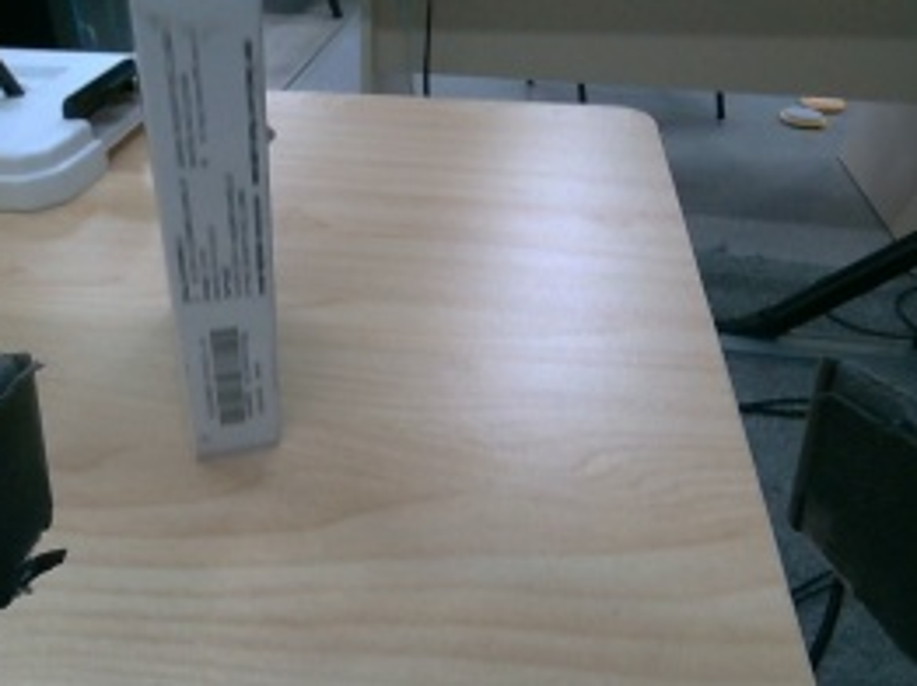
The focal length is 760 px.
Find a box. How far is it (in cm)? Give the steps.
Position in the image: (208, 180)
Opposite edges: (154, 189), (268, 172)
Apparent size = √((268 − 154)² + (189 − 172)²) = 115 px
True size ≈ 2.9 cm
Distance from the camera = focal length × true size / apparent size = 760 × 2.9 / 115 = 19.2 cm
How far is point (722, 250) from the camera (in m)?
1.543
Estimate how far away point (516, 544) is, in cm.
21.5
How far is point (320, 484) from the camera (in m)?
0.234
